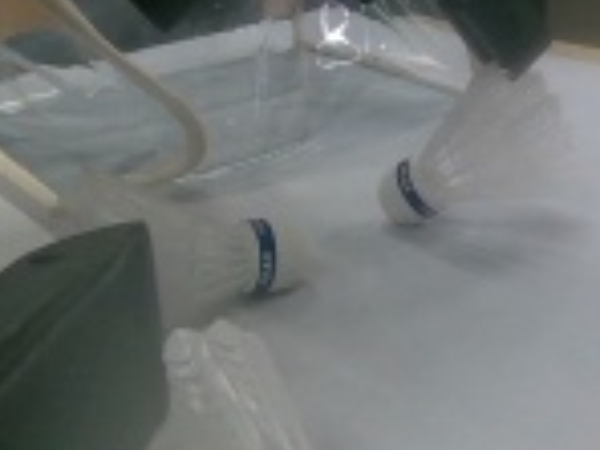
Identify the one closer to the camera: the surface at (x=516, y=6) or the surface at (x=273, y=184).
surface at (x=516, y=6)
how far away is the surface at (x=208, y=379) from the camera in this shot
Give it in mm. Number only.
189
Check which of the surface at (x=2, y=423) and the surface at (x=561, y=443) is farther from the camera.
surface at (x=561, y=443)
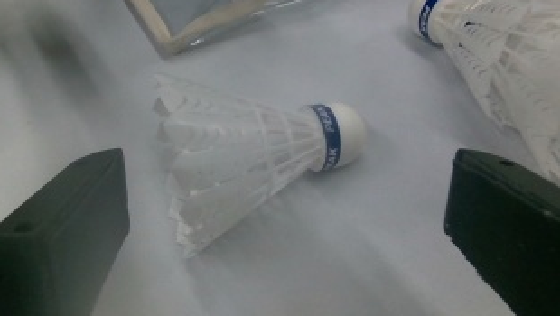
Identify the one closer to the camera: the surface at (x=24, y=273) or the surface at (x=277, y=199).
surface at (x=24, y=273)
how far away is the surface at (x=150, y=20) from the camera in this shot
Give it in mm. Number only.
225
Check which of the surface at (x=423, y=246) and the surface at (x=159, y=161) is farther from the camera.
surface at (x=159, y=161)
